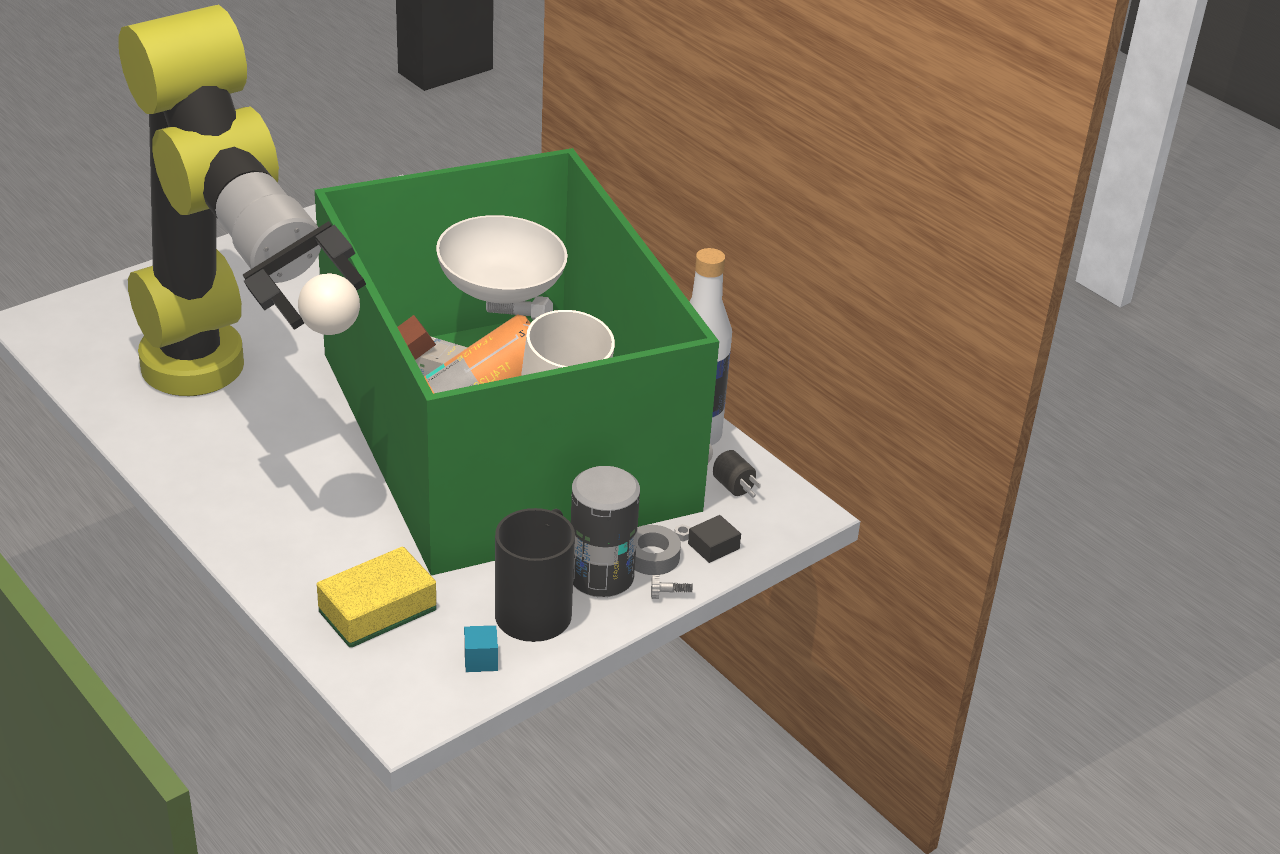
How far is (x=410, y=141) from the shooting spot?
3.995m

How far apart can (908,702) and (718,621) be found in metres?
0.385

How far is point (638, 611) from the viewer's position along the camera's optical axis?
6.111 ft

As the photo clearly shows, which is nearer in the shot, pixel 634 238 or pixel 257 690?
pixel 634 238

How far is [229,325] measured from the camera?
7.056 feet

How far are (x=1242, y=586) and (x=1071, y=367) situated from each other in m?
0.607

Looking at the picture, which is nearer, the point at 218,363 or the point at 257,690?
the point at 218,363

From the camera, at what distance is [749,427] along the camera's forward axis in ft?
8.230

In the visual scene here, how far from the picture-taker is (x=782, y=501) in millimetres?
2008

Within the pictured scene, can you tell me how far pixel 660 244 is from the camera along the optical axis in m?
2.517

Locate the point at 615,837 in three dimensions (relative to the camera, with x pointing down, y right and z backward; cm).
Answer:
(55.3, -3.3, -254.0)

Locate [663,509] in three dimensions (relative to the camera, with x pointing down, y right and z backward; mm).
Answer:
(86, 24, -1963)

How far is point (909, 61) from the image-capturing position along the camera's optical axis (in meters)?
2.027

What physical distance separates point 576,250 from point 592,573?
1.555 feet

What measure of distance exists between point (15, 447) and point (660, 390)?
64.88 inches

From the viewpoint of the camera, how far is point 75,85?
4.112m

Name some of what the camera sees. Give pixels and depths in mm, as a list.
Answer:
- mug (531,582): 1774 mm
- charger (735,473): 1989 mm

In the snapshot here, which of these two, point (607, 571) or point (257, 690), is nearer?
point (607, 571)
